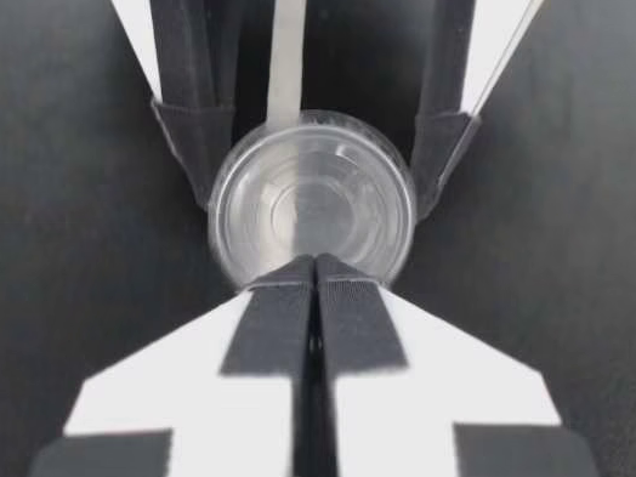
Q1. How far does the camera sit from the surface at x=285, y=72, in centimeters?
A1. 21.6 cm

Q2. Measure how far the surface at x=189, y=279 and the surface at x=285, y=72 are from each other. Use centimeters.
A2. 6.6 cm

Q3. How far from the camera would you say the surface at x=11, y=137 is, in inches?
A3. 8.0 in

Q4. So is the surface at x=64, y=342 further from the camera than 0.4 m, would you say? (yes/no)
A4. No

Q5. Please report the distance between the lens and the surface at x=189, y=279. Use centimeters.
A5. 19.2 cm

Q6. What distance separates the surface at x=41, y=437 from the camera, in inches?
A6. 6.9 in

